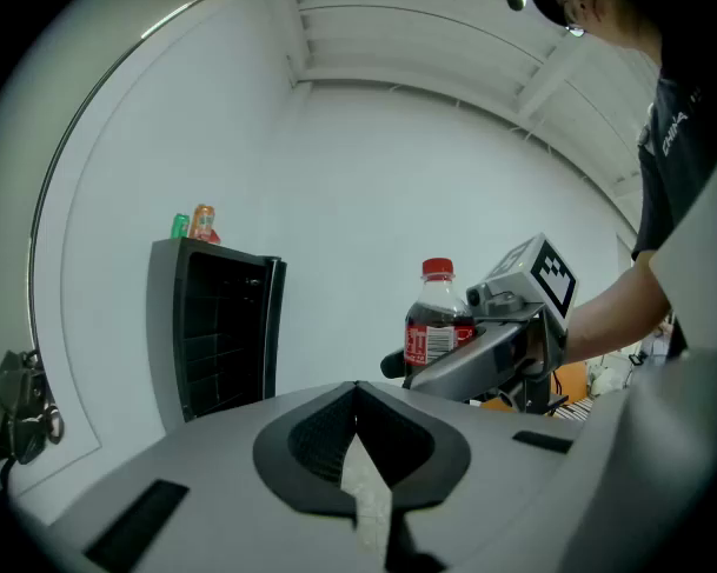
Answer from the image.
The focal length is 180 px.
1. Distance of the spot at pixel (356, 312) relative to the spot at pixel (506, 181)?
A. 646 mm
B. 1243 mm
B. 1243 mm
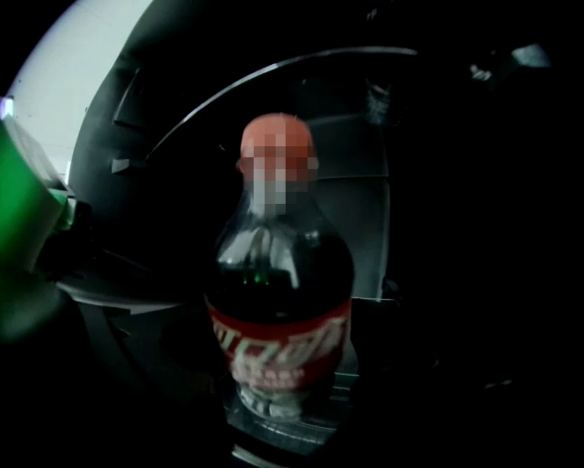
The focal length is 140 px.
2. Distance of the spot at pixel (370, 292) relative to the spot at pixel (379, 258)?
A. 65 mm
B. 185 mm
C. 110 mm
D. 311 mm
A. 65 mm
